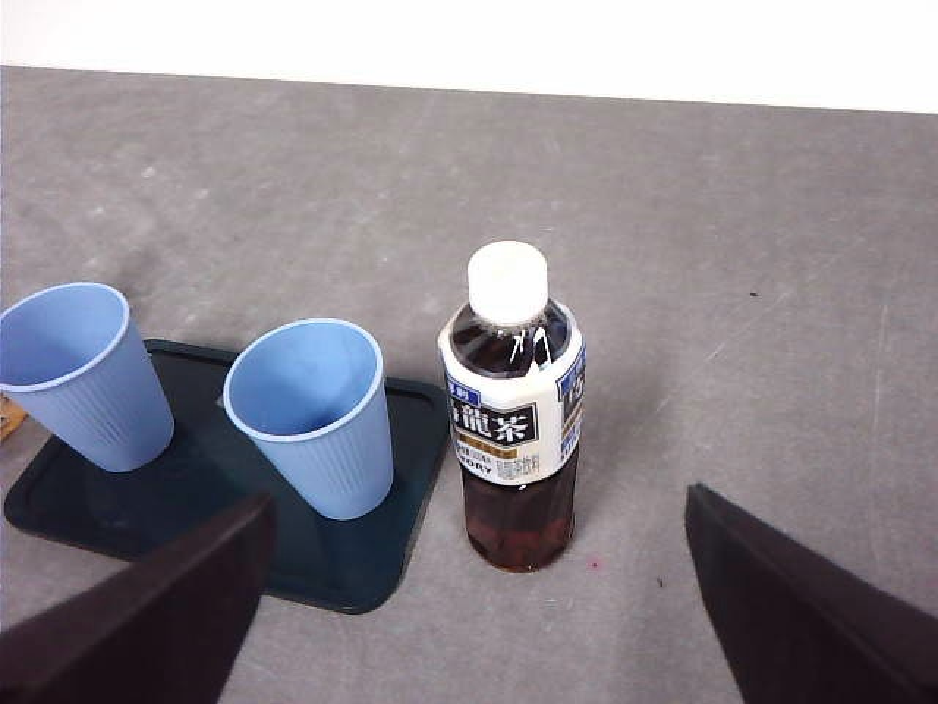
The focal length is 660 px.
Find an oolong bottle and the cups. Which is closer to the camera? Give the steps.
Oolong bottle: pixel (512, 426), depth ≈ 27.3 cm
Cups: pixel (74, 374), depth ≈ 35.6 cm
Compare the depths: 27.3 < 35.6
Closer: oolong bottle
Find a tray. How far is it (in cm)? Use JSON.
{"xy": [418, 442], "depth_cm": 43.6}
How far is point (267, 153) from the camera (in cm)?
67.4
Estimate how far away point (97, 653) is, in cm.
7.4
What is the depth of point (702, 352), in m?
0.477
